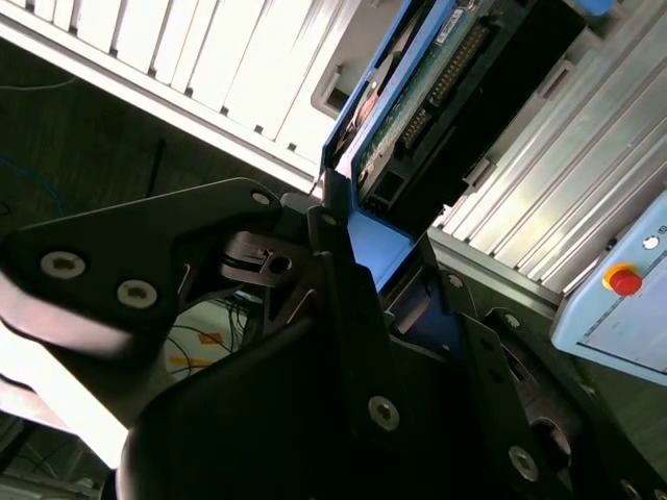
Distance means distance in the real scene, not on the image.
Between the spot at pixel (32,185) and the spot at pixel (458,320), the distance is 167.4 centimetres.
Comparing how far the spot at pixel (132,279) and the spot at pixel (474,94) are from the camera, the farther is the spot at pixel (474,94).
The spot at pixel (517,208) sits deeper in the scene than the spot at pixel (530,21), by 37.5 centimetres.
In the comparison between the spot at pixel (483,83) and the spot at pixel (32,185), the closer to the camera is the spot at pixel (483,83).
The depth at the spot at pixel (458,320) is 10.3 centimetres.
